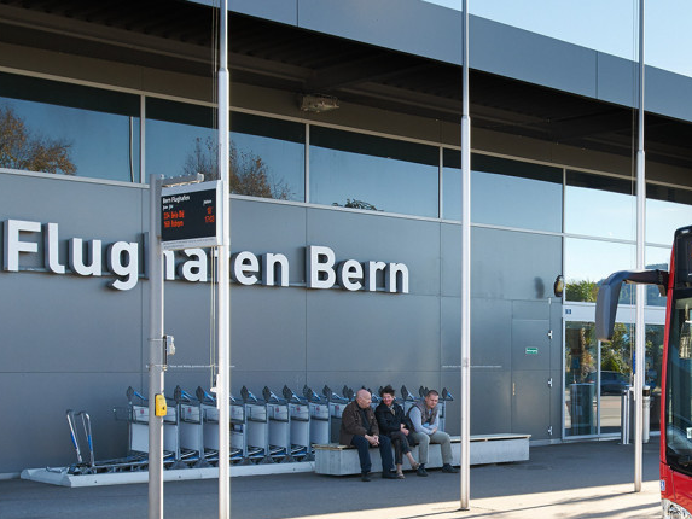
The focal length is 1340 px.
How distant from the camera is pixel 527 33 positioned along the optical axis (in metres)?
20.2

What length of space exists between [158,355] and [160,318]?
13.0 inches

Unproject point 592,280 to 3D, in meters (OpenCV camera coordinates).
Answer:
(4.97, 0.45, 26.84)

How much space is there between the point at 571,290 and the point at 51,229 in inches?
433

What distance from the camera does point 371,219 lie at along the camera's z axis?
2313 centimetres

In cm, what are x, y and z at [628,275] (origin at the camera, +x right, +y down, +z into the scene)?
(213, 13, 998)

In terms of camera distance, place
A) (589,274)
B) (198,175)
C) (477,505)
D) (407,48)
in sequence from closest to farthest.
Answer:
(198,175), (477,505), (407,48), (589,274)

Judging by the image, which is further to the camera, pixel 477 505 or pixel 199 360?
pixel 199 360

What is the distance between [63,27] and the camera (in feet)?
61.6

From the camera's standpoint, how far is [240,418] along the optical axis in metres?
20.5

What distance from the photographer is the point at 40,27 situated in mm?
18659

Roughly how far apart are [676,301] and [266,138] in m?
12.9

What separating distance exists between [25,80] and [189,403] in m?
5.09

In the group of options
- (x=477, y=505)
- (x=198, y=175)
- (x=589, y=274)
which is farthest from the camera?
(x=589, y=274)

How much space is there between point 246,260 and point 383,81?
3490mm

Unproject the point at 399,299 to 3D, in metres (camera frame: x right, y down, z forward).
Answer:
(0.94, 0.70, 23.47)

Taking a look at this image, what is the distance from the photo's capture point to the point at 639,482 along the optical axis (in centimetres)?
1665

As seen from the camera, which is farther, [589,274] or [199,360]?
[589,274]

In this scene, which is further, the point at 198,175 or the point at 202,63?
the point at 202,63

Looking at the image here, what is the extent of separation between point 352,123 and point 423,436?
5842 millimetres

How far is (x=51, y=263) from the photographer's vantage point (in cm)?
1925

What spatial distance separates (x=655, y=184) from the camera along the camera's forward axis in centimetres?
2848

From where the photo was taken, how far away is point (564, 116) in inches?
924
